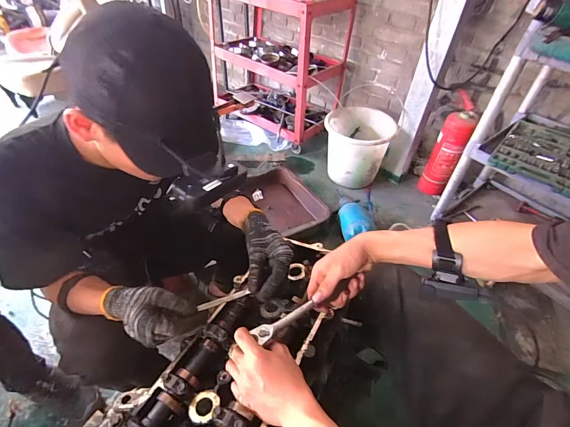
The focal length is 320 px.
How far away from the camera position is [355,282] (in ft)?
1.517

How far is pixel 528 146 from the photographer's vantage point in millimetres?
1103

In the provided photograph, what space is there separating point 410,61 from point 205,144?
1552mm

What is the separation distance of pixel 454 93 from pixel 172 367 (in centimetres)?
165.2

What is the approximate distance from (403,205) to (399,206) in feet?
0.086

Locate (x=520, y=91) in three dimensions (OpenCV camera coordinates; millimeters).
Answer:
(1005, -522, 1348)

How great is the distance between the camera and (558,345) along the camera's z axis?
107.0 centimetres

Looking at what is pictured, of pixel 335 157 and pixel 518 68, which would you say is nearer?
pixel 518 68

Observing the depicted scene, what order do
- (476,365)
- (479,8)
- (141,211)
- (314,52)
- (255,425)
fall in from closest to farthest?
(255,425), (476,365), (141,211), (479,8), (314,52)

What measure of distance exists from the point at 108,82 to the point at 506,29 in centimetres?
162.4

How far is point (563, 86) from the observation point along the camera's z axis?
1268mm

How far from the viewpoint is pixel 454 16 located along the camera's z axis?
4.017 feet

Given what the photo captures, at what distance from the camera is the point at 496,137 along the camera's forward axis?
118.5 centimetres

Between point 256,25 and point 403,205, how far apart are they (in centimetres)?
151.6

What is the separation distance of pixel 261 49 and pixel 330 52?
41.4 centimetres

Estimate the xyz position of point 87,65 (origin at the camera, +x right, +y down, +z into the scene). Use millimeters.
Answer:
(-218, -163, 347)

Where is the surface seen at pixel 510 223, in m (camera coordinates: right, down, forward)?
(0.286, 0.012, 0.401)

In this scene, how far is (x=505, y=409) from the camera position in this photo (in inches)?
16.13

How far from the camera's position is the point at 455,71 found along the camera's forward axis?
1.486 m

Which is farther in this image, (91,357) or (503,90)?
(503,90)

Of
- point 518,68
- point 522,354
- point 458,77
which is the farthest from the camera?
point 458,77

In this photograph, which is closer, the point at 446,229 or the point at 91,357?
the point at 446,229

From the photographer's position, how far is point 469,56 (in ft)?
4.705
